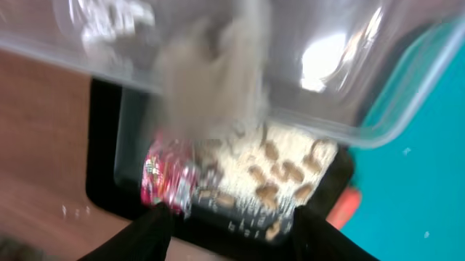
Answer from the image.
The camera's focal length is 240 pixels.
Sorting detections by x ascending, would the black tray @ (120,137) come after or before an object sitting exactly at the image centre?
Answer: before
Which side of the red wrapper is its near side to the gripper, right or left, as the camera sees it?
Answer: right
